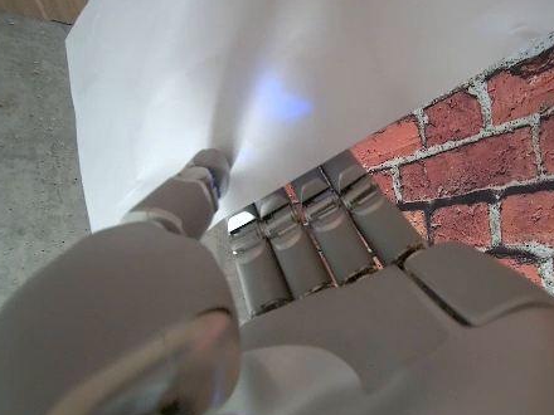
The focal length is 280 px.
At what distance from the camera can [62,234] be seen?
0.717 meters

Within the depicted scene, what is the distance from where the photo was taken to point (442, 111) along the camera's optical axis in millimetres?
369

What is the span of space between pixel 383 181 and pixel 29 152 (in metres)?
0.759

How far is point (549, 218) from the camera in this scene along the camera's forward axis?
0.260 m

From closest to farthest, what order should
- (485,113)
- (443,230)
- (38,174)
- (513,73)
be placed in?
1. (513,73)
2. (485,113)
3. (443,230)
4. (38,174)

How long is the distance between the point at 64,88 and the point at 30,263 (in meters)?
0.370

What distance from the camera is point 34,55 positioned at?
0.723 m

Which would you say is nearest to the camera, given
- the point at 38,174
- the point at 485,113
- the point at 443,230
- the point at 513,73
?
the point at 513,73

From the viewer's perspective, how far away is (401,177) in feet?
1.445

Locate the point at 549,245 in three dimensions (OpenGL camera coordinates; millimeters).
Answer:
(294, -38, -261)

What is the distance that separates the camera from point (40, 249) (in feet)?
2.302

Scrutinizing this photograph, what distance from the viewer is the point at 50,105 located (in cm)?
73.0

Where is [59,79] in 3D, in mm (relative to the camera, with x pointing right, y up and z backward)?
(-485, 266, -740)

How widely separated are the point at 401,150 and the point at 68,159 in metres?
0.738

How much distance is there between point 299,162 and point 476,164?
1.058 feet

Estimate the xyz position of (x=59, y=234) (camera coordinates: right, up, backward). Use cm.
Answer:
(-47.9, -5.9, -71.6)

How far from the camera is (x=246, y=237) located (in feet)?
0.418

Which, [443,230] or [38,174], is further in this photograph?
[38,174]

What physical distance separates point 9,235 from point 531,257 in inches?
37.11

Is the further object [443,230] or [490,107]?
[443,230]

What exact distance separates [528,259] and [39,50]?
991mm

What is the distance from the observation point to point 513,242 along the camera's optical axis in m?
0.293

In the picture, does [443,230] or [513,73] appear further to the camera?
[443,230]
